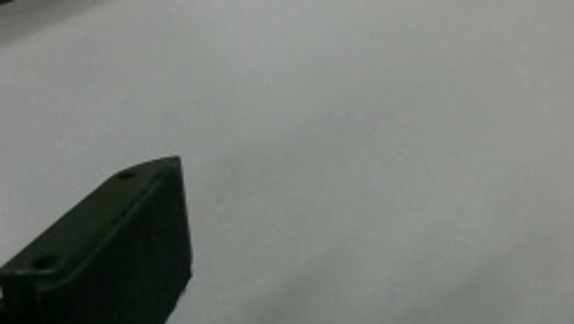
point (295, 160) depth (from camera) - 5.9 in
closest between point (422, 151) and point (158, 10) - point (422, 151)
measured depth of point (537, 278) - 4.7 in
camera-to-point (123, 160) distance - 6.2 in
